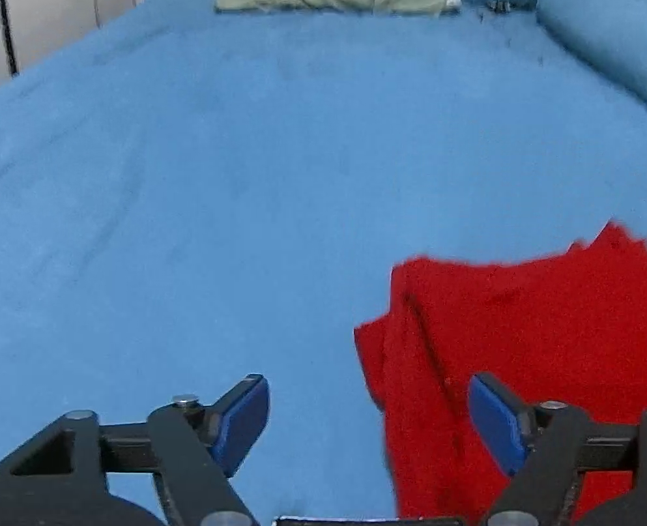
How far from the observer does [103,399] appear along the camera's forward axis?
0.275 meters

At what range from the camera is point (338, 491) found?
21.9 centimetres

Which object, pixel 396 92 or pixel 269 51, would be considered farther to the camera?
pixel 269 51

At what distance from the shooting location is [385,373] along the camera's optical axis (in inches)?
10.17

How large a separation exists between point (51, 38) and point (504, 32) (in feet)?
4.103

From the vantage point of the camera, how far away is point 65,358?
0.986 feet

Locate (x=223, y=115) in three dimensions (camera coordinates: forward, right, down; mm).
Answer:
(609, -131, -190)

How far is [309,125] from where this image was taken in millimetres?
576

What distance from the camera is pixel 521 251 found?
378 mm

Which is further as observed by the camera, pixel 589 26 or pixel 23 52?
pixel 23 52

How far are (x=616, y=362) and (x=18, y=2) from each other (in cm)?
141.2

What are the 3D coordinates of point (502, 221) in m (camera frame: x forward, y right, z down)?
(0.415, 0.158, -0.038)

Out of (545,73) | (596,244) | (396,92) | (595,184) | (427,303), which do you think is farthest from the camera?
(545,73)

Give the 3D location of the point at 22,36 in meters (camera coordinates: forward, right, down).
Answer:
(1.017, -0.804, -0.596)

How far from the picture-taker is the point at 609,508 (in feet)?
0.186

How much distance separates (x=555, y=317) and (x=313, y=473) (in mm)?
167

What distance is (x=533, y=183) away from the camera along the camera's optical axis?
0.471m

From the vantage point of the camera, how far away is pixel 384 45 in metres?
0.901

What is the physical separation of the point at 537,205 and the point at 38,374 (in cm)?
44.3

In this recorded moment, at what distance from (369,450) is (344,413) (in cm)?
2.7

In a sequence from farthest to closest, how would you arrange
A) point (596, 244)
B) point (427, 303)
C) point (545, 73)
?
1. point (545, 73)
2. point (596, 244)
3. point (427, 303)

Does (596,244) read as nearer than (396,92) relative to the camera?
Yes

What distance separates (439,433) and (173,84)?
69.2 cm
